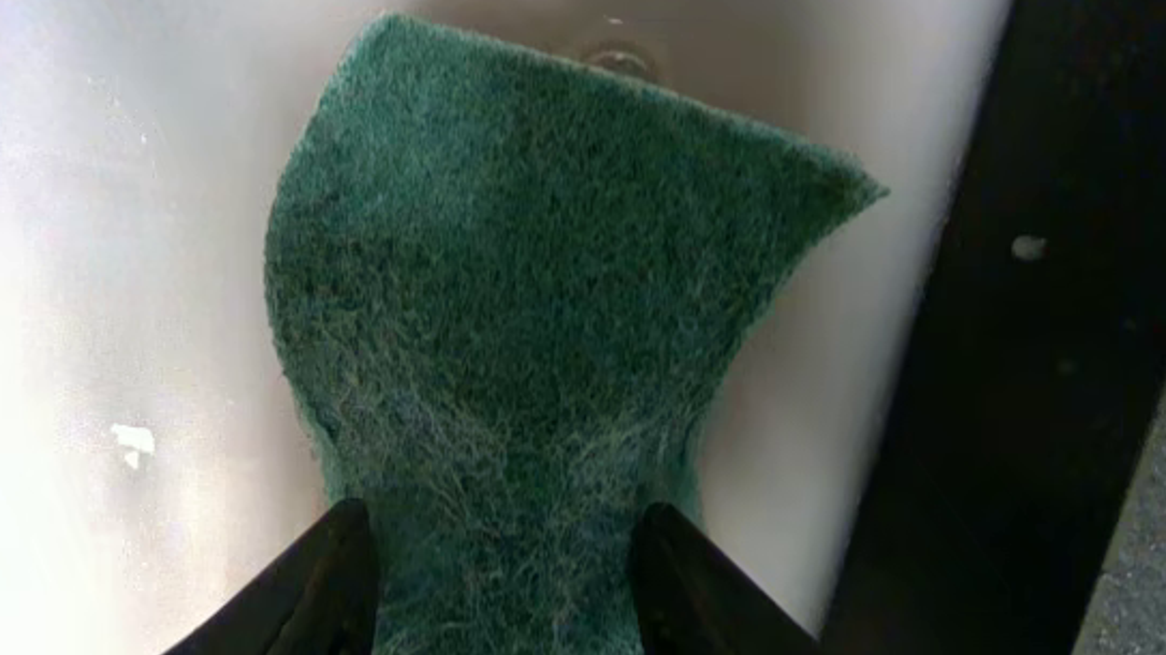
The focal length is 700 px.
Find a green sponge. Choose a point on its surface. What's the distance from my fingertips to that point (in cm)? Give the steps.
Where the fingertips would meet: at (499, 537), depth ≈ 9.5 cm
Green sponge: at (546, 226), depth ≈ 8.0 cm
Ahead = object depth - fingertip depth = 8.0 - 9.5 = -1.5 cm
Right of the fingertips ≈ 0.6 cm
Down from the fingertips ≈ -4.1 cm
Total distance = √(ahead² + right² + down²) = √((-1.5)² + 0.6² + (-4.1)²) = 4.4 cm
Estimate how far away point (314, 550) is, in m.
0.08
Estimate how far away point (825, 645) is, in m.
0.11
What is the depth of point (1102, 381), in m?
0.08
